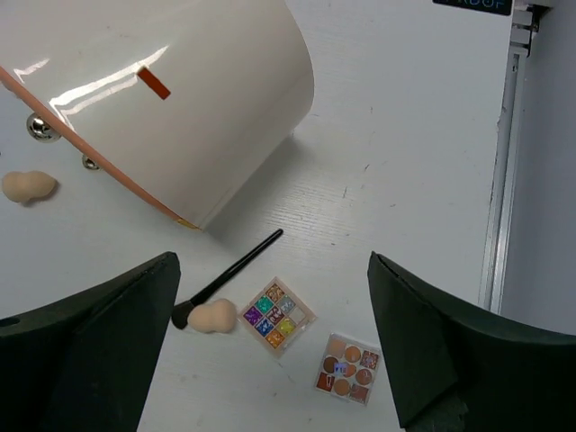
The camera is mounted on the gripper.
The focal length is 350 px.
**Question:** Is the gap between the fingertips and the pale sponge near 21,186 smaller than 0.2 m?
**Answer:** No.

